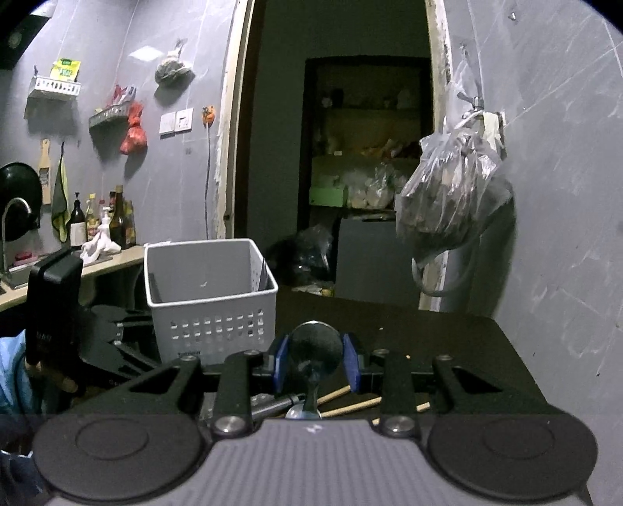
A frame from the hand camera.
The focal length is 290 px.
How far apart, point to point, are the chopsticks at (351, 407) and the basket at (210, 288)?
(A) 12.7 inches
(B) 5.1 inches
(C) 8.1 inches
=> C
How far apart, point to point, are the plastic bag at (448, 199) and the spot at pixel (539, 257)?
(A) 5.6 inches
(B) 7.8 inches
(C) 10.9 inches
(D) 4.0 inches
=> B
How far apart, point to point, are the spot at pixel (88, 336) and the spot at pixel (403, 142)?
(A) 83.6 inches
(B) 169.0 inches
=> A
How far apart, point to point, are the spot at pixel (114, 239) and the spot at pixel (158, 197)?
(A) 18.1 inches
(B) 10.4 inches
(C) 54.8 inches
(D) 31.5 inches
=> B
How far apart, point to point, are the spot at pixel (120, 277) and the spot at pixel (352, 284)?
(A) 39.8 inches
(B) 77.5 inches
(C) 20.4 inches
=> A
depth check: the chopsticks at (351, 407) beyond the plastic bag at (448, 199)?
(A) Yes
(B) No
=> B
